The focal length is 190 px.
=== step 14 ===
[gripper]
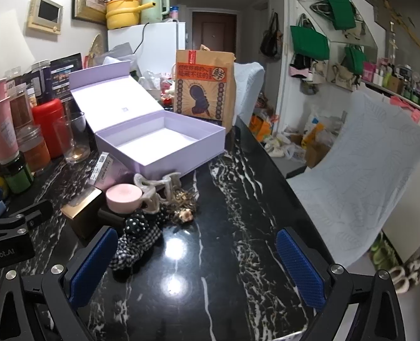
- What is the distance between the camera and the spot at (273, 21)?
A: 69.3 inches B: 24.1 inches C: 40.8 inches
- A
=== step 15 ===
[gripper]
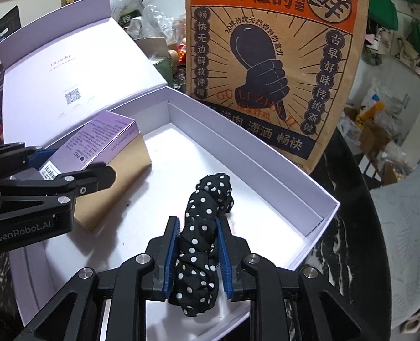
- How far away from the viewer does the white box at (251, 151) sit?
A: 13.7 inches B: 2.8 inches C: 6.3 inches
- C
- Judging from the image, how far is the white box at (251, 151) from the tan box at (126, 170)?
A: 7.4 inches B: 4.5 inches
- B
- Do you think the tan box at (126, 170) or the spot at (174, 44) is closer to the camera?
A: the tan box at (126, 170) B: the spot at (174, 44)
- A
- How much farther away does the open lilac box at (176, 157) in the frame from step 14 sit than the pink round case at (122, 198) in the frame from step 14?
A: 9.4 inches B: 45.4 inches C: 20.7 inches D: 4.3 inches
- D
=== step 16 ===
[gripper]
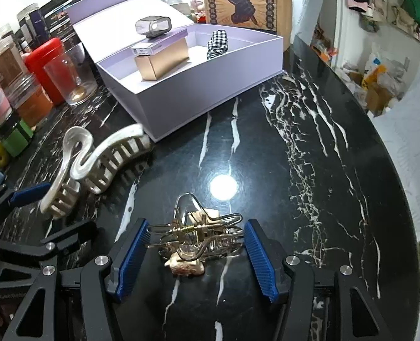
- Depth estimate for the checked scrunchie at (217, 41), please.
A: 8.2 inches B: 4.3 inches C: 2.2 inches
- A
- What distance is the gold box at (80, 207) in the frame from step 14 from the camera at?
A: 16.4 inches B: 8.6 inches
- B
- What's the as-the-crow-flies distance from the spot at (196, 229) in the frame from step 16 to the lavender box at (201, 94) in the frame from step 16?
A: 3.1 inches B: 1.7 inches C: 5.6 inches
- C
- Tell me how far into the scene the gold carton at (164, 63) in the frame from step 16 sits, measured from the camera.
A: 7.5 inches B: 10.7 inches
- B
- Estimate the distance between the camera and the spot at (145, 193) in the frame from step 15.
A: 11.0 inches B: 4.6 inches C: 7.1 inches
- C
